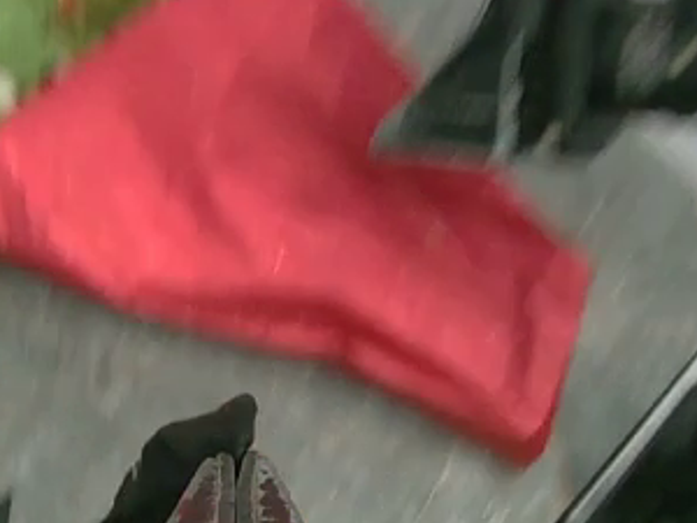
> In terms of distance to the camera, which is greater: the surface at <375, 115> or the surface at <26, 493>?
The surface at <375, 115>
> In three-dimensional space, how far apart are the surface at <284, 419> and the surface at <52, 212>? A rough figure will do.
7 inches
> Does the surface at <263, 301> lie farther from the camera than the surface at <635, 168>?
No
